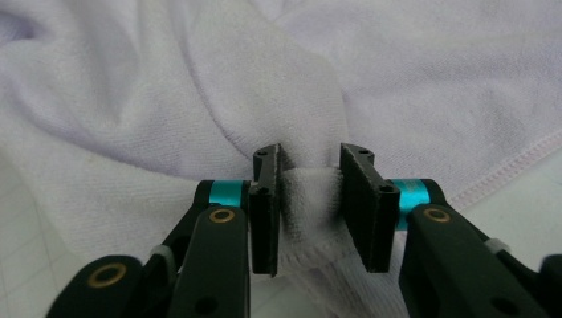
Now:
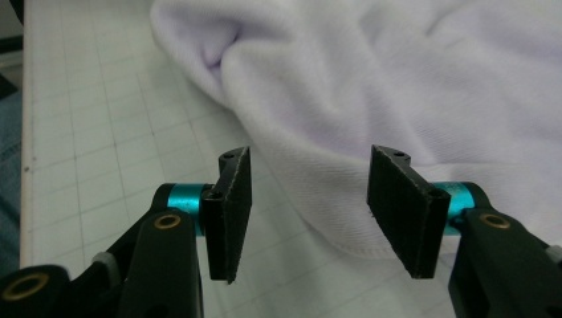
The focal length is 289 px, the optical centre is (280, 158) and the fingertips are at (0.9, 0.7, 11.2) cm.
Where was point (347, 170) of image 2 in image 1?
[136, 198]
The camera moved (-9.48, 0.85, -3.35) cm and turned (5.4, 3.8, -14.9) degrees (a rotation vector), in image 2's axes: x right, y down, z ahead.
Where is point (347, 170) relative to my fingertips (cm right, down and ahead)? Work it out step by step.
Same point in image 1: (136, 198)
Lens distortion: small
Without the rotation = (136, 198) rotated by (-5.4, -3.8, 14.9) degrees = (100, 185)
Shift in x = 100 - 347 = -247 px
Pixels from centre = 100 - 280 = -180 px
Depth = (focal length * move right - pixels from centre * move ahead) / shift = (289 * (-9.48) - (-180) * (-3.35)) / (-247) = (-2739.72 - 603) / (-247) = -3342.72 / (-247) = 13.5 cm
Right of the camera = (x - centre x) * depth / focal length = (347 - 280) * 13.5 / 289 = 3.1 cm
Down from the camera = (y - centre y) * depth / focal length = (170 - 158) * 13.5 / 289 = 0.6 cm
Offset = (right, down, depth) - fingertips = (3.1, 0.6, 13.5) - (0.9, 0.7, 11.2) = (2.2, -0.1, 2.3) cm
Between the fingers? no
